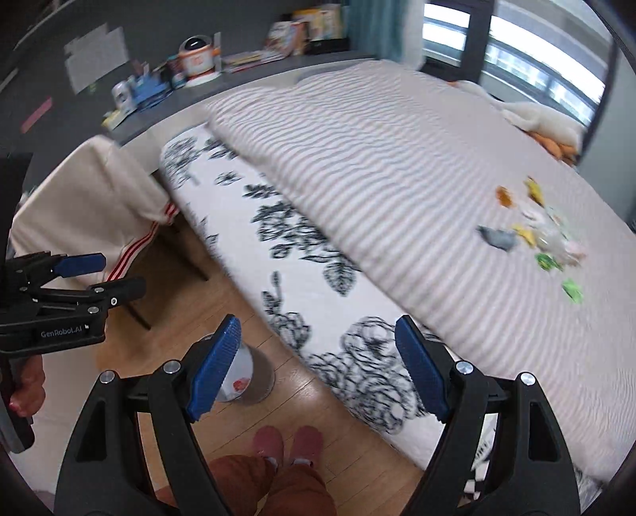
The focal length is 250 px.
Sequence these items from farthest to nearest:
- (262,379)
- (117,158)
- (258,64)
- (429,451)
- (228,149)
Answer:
1. (258,64)
2. (262,379)
3. (228,149)
4. (117,158)
5. (429,451)

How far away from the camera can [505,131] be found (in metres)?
0.656

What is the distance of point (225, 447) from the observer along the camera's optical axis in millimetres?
694

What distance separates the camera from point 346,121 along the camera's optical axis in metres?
0.590

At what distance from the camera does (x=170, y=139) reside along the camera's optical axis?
27.78 inches

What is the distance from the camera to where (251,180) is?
524 mm

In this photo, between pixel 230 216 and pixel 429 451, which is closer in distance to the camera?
pixel 429 451

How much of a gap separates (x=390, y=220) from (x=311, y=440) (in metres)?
0.795

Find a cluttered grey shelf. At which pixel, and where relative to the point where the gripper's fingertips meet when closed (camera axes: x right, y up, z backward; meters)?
[191,76], offset (-0.581, 0.864, -0.655)

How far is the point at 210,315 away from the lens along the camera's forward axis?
101.1 centimetres

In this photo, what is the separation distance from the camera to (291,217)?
18.27 inches

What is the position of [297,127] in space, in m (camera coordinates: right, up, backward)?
(-0.048, 0.315, -0.540)

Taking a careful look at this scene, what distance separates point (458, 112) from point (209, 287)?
1.329 m

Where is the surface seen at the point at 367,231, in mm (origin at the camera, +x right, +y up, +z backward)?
(81, 39, -385)

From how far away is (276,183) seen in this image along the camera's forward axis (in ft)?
1.633

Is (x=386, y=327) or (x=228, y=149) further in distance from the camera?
(x=228, y=149)

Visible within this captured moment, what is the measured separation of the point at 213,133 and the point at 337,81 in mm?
527

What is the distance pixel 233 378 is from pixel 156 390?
0.915 metres
